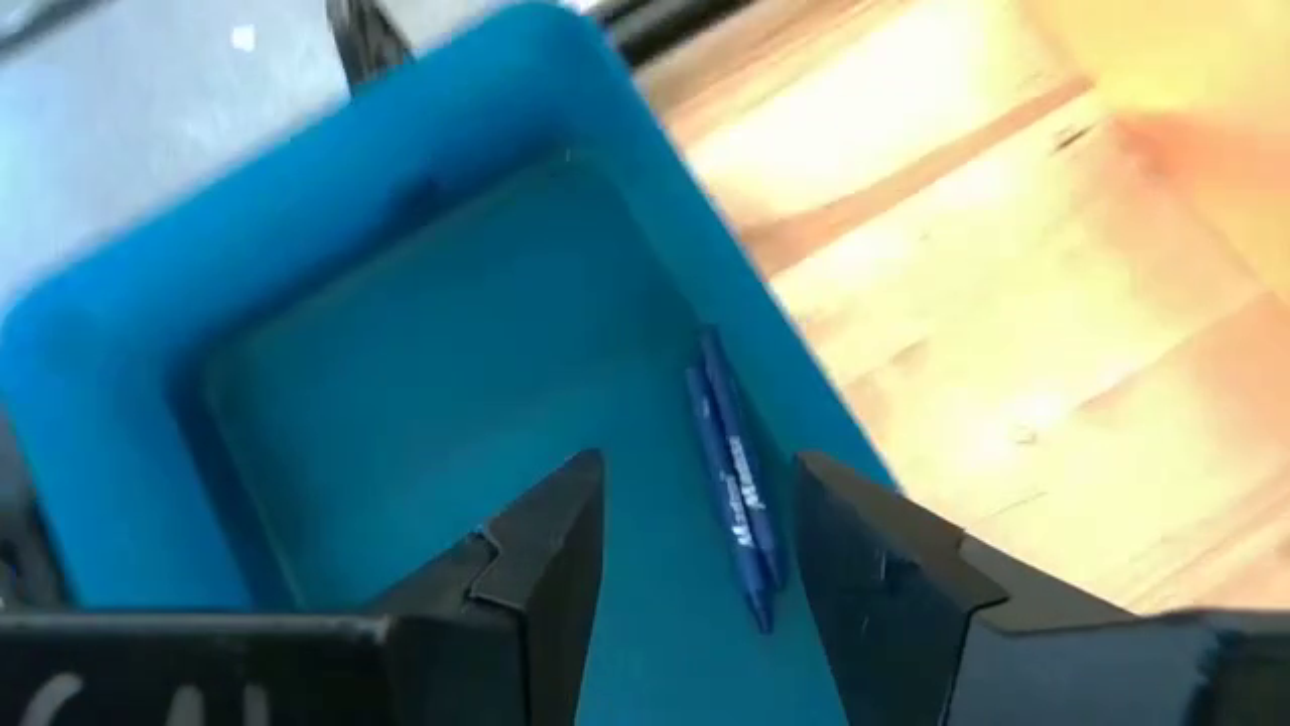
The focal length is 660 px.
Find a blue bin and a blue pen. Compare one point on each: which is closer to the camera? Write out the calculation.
Blue bin: at (396, 321), depth: about 23.4 cm
Blue pen: at (722, 482), depth: about 21.2 cm
Depths: 21.2 < 23.4
Closer to the camera: blue pen
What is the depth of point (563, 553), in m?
0.071
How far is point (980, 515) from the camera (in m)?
0.209
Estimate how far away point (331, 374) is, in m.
0.232
